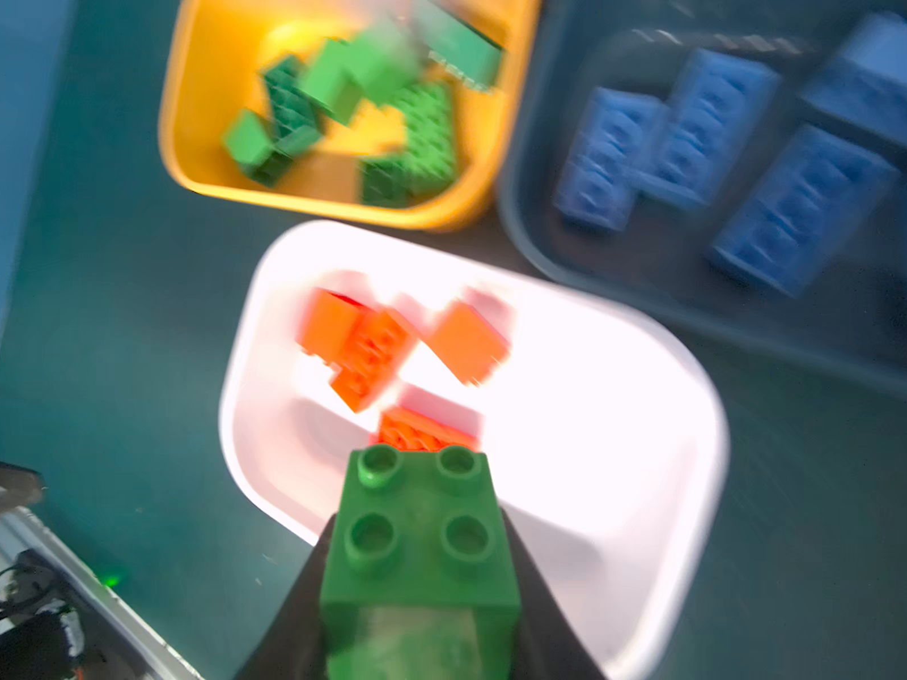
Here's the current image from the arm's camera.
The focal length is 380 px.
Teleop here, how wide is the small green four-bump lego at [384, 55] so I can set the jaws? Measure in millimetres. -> Around 43 millimetres.
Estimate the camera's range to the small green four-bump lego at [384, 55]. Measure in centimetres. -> Around 24.1 centimetres.
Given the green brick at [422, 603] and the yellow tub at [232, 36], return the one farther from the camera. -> The yellow tub.
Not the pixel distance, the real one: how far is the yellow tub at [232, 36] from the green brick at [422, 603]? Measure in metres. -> Around 0.359 metres.
